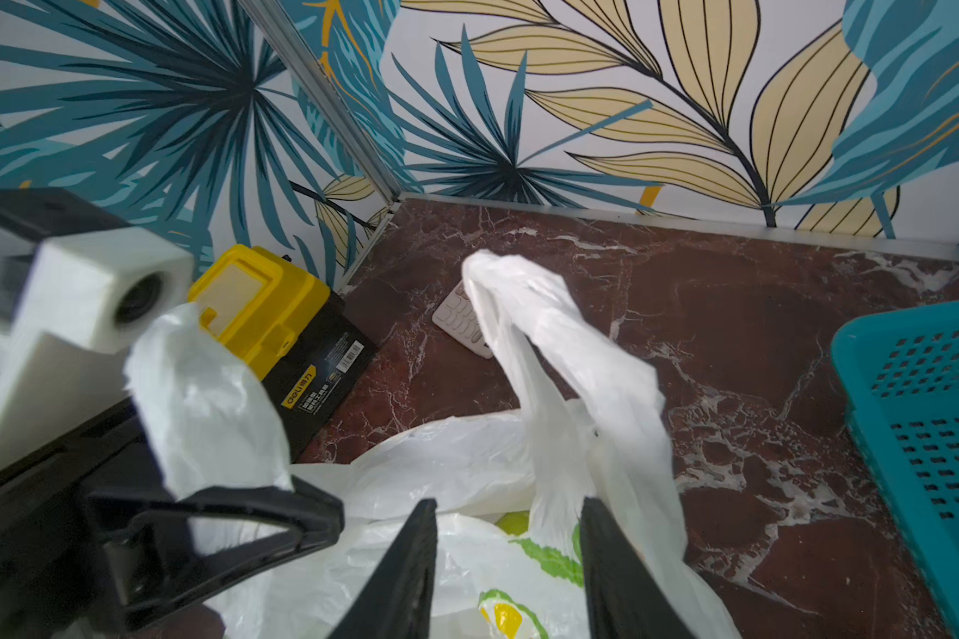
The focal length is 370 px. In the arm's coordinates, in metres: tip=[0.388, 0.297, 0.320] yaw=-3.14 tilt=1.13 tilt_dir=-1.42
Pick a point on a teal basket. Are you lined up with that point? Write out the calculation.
Teal basket: at (936, 368)
Spot straight below the gripper: (607, 580)
Gap right in the image ≈ 0.278 m
Gap up in the image ≈ 0.126 m
Image right, in the arm's axes = (cos(yaw), sin(yaw)) = (cos(-3.14), sin(-3.14)) = (-1.000, -0.002)
Image up, in the arm's axes = (-sin(yaw), cos(yaw)) = (0.002, -1.000)
Move = gap right × image right + gap up × image up = 0.278 × (-1.000, -0.002) + 0.126 × (0.002, -1.000) = (-0.278, -0.127) m
New position = tip + move = (0.388, 0.297) + (-0.278, -0.127) = (0.110, 0.170) m
Distance to move = √((-0.278)² + (-0.127)²) = 0.306 m
Lined up (within 0.02 m)? 0.306 ≥ 0.02, so no
